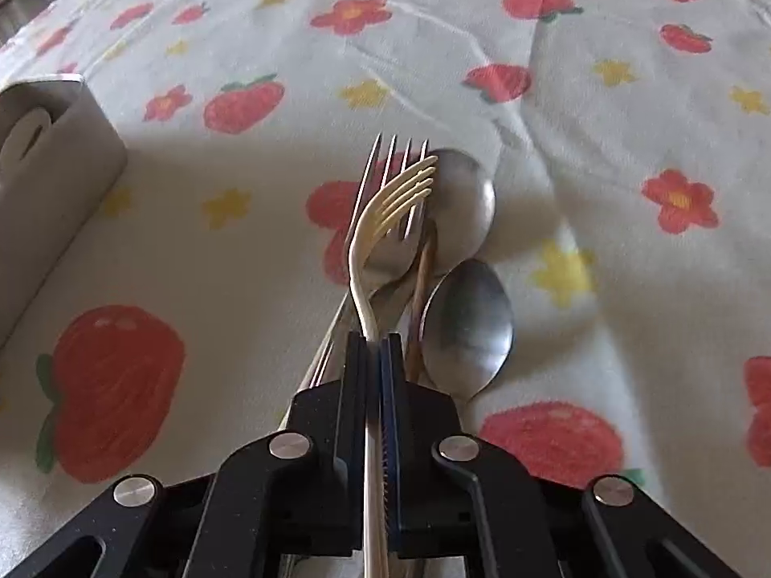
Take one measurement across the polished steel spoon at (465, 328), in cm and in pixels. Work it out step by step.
Real size ≈ 3.1 cm
Opposite edges: (425, 308), (510, 351)
Size in the image = √((510 − 425)² + (351 − 308)²) = 95 px
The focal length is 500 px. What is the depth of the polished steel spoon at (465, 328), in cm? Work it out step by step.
Depth = focal length × real size ÷ size in the image = 500 × 3.1 ÷ 95 = 16.3 cm
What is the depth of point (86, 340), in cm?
18.6
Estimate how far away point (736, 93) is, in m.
0.209
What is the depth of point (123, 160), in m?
0.255
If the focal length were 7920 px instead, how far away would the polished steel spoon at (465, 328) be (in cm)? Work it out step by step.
Depth = focal length × real size ÷ size in the image = 7920 × 3.1 ÷ 95 = 258.4 cm
